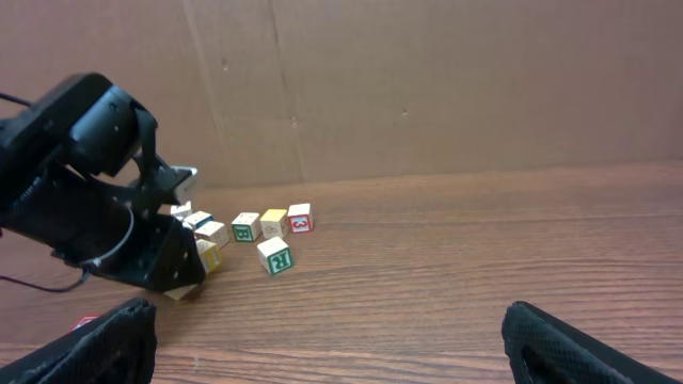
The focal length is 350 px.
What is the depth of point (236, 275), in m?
0.423
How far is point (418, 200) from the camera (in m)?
0.536
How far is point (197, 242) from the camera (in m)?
0.441
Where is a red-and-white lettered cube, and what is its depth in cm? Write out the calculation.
Pixel: (300, 214)
Opposite edges: (299, 204), (302, 231)
Span in the image = √((302 − 299)² + (231 − 204)²) = 27 px
True span ≈ 3.9 cm
Distance from the camera = focal length × true span / span in the image = 350 × 3.9 / 27 = 50.6 cm
